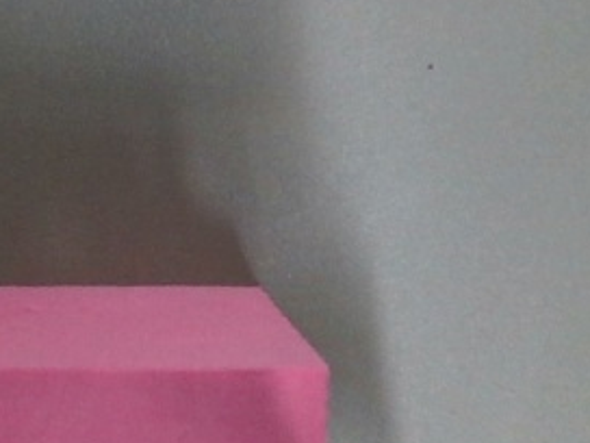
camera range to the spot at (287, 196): 7.1 inches
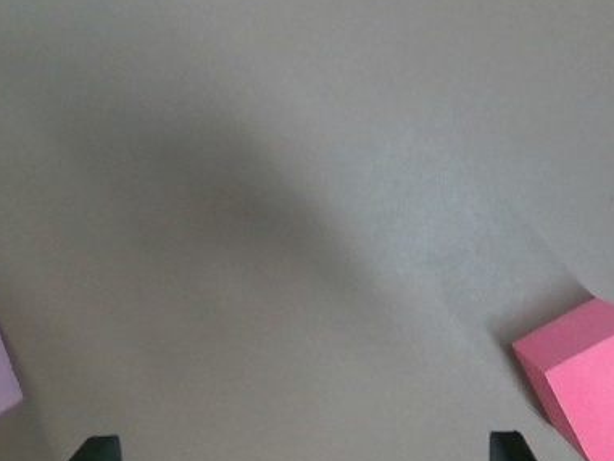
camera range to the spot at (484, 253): 14.3 inches
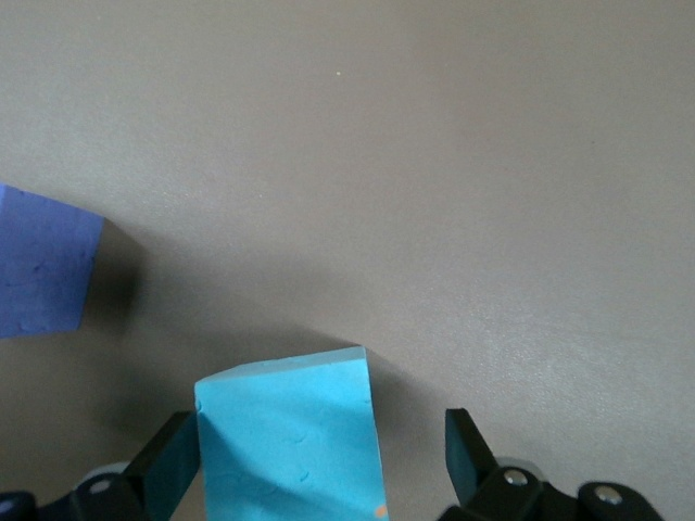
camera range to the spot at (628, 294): 8.1 inches
